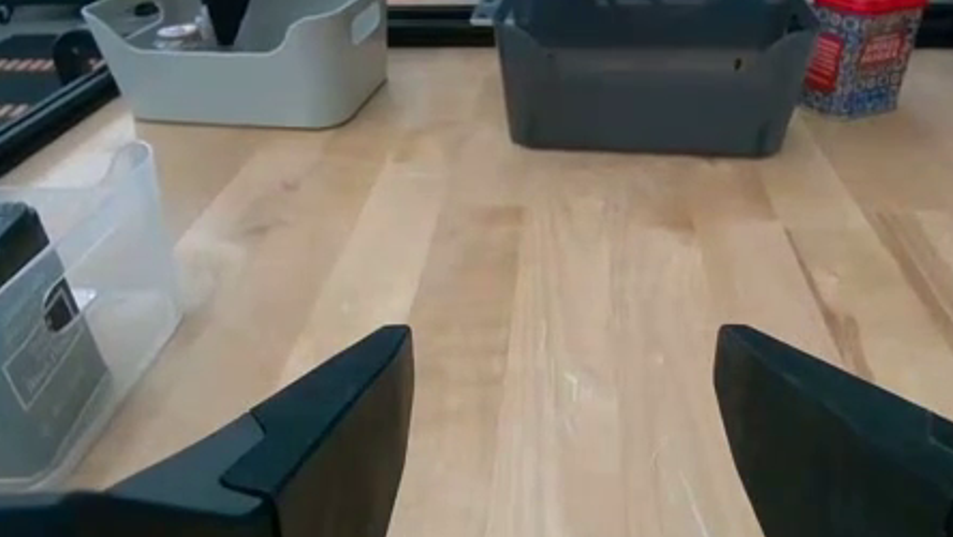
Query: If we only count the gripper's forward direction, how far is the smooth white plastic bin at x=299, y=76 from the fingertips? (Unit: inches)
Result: 14.9 inches.
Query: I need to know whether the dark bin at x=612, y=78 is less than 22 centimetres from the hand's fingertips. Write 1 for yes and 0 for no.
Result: 0
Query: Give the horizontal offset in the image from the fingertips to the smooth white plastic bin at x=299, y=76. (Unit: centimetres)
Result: Left 14.4 centimetres.
